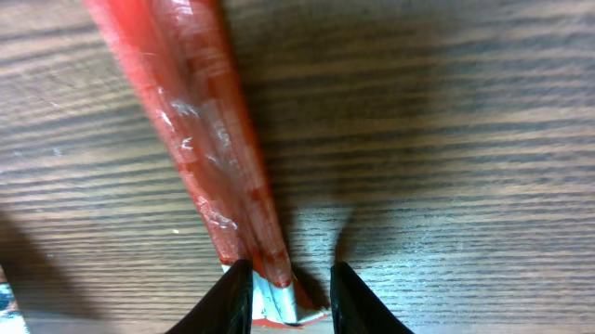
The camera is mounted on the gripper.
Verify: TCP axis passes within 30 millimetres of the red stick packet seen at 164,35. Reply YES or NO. NO
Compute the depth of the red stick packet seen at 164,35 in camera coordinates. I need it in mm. Approximately 73 millimetres
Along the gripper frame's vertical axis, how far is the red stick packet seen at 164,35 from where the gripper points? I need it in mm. Up: 70 millimetres
